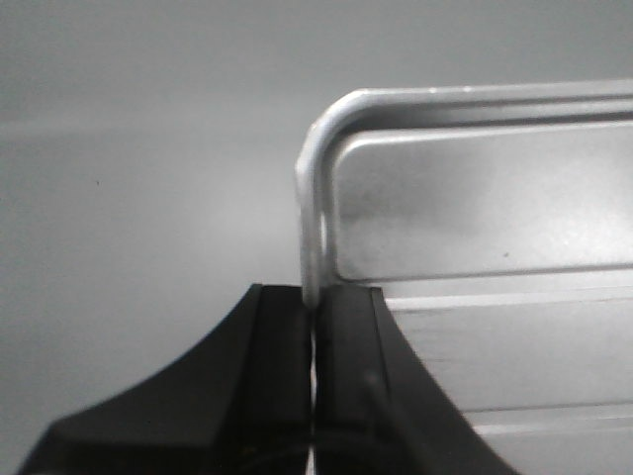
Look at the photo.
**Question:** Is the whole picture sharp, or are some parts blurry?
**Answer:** Some parts are blurry, especially the dark area at the bottom edge.

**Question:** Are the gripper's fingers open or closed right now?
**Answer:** The gripper looks closed, or very nearly so.

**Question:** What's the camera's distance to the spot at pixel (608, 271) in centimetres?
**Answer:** It's roughly 13.6 centimeters from the lens.

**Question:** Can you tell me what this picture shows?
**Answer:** A dark gripper reaches in from the bottom edge towards the rounded rim of a silvery, tray-like object on a plain grey surface.

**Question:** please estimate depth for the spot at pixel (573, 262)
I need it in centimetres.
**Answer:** It's roughly 13.4 centimeters from the lens.

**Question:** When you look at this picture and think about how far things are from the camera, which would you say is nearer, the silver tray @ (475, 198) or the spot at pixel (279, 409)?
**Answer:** That would be the spot at pixel (279, 409).

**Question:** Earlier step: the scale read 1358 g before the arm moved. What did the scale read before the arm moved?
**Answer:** The scale read 1358 g.

